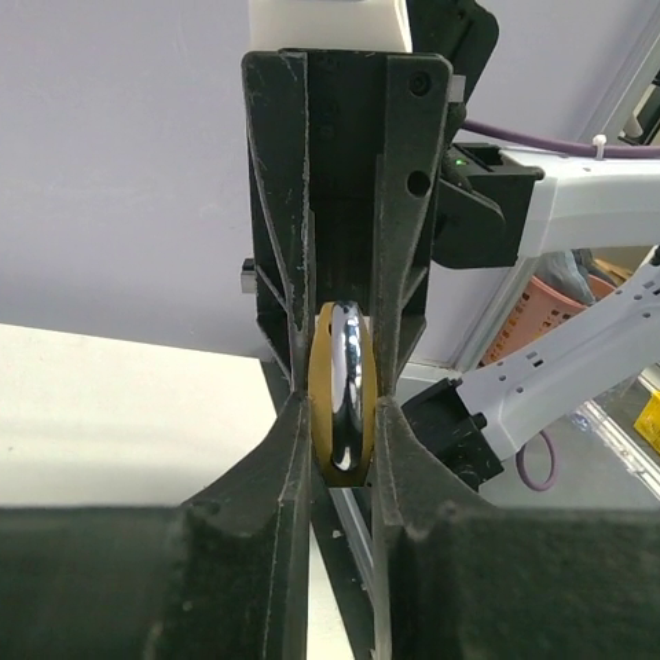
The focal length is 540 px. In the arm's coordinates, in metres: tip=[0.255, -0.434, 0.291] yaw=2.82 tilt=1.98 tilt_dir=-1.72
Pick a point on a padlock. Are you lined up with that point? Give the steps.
Padlock: at (344, 391)
Where the gripper would land, going straight down: (342, 404)
Gap right in the image ≈ -0.004 m
Gap up in the image ≈ -0.016 m, ignoring height (the point only appears above the landing spot because of the viewpoint)
Image right, in the arm's axes = (cos(yaw), sin(yaw)) = (cos(2.82), sin(2.82)) = (-0.949, 0.316)
Image up, in the arm's axes = (-sin(yaw), cos(yaw)) = (-0.316, -0.949)
Move = gap right × image right + gap up × image up = -0.004 × (-0.949, 0.316) + (-0.016) × (-0.316, -0.949) = (0.009, 0.014) m
Target = tip + move = (0.255, -0.434) + (0.009, 0.014) = (0.264, -0.420) m
Length of the move = √(0.009² + 0.014²) = 0.017 m
Lined up (within 0.02 m)? 0.017 < 0.02, so yes
